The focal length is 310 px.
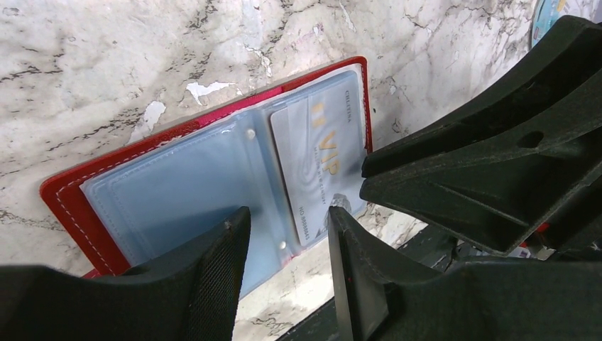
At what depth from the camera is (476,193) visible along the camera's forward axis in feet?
0.50

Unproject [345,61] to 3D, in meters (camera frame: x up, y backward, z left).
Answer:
(0.062, -0.168, -0.023)

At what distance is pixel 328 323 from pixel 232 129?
19.2 centimetres

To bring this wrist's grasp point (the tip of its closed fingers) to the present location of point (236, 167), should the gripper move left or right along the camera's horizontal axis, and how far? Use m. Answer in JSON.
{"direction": "left", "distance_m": 0.023}

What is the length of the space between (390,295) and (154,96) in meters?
0.11

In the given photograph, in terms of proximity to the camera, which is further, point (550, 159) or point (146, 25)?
point (550, 159)

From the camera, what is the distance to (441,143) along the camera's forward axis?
168 mm

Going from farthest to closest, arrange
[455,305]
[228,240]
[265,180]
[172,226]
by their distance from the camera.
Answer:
[265,180] > [172,226] > [228,240] > [455,305]

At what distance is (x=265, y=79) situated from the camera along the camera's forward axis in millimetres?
144

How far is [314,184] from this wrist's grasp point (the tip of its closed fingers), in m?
0.03

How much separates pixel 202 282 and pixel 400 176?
113 millimetres

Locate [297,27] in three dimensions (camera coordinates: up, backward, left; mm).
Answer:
(70, -146, 3)

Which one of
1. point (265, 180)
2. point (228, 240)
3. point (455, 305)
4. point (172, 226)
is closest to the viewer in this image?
point (455, 305)

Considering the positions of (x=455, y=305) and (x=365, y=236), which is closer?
(x=455, y=305)

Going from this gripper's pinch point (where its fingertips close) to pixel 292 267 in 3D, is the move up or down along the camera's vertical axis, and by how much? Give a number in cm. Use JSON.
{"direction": "down", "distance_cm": 4.2}

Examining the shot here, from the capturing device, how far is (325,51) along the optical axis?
0.528ft

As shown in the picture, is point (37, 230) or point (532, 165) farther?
point (532, 165)

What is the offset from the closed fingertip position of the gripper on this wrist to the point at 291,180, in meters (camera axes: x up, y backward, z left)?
(0.015, -0.012, -0.001)

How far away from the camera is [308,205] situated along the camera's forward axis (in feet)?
0.58

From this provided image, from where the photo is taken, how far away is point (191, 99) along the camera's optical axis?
125 mm

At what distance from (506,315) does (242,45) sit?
131 mm

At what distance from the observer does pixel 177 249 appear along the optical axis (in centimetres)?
9.2

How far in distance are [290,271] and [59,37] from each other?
165 mm

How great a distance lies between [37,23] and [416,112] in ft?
0.72

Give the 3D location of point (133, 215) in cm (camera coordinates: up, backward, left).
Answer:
(-1.6, -11.8, 6.5)

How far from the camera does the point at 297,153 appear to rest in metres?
0.16

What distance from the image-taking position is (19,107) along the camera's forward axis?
94 mm
